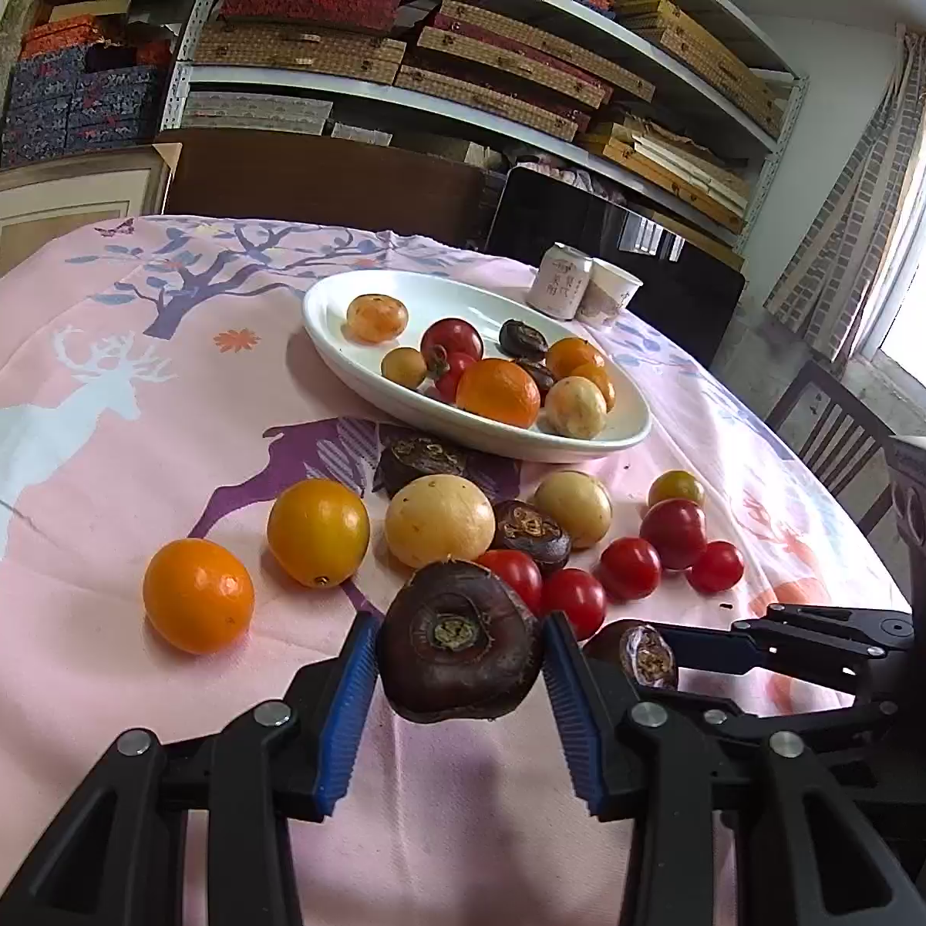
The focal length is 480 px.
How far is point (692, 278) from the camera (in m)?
1.326
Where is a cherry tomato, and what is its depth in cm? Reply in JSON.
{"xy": [570, 590], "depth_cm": 18.0}
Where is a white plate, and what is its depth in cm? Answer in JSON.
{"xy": [433, 297], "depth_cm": 39.7}
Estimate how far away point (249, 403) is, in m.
0.240
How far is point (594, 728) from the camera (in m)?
0.076
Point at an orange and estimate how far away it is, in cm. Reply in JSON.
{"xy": [197, 590], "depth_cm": 12.2}
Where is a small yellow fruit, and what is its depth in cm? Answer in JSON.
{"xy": [437, 516], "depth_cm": 17.5}
